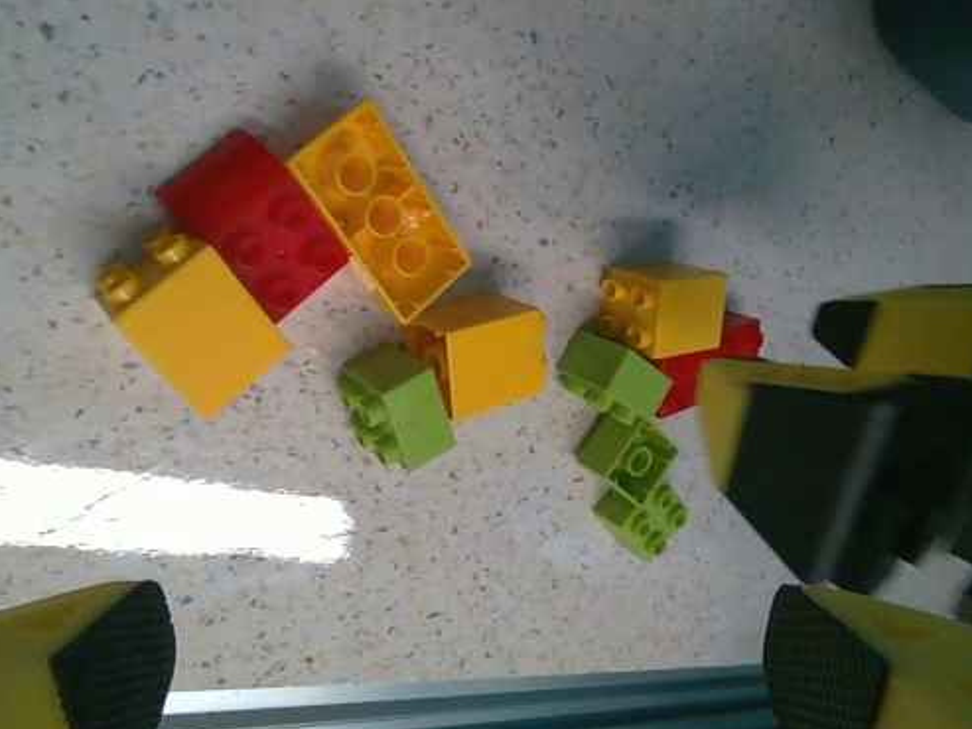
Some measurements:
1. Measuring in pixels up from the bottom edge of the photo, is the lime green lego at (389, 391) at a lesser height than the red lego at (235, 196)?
yes
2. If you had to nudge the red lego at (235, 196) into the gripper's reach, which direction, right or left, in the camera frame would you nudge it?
right
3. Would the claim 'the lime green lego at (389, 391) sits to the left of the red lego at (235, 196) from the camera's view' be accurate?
no
